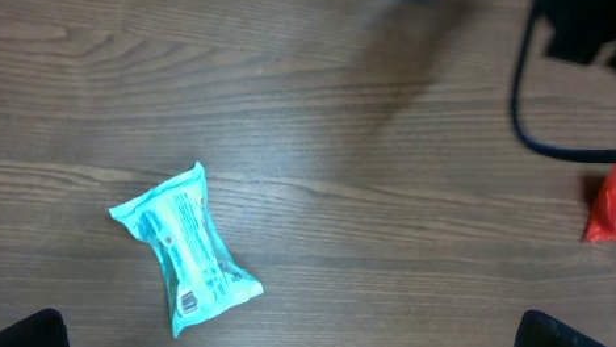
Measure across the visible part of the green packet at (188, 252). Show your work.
True size ≈ 11.9 cm
Edge pixels: (155, 188), (220, 312)
Size in the image = √((220 − 155)² + (312 − 188)²) = 140 px
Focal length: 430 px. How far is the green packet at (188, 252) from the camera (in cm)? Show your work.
Distance from the camera = focal length × true size ÷ size in the image = 430 × 11.9 ÷ 140 = 36.5 cm
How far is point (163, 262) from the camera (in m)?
0.354
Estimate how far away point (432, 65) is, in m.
0.457
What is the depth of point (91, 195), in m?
0.370
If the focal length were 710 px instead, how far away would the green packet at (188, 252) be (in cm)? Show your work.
Distance from the camera = focal length × true size ÷ size in the image = 710 × 11.9 ÷ 140 = 60.4 cm
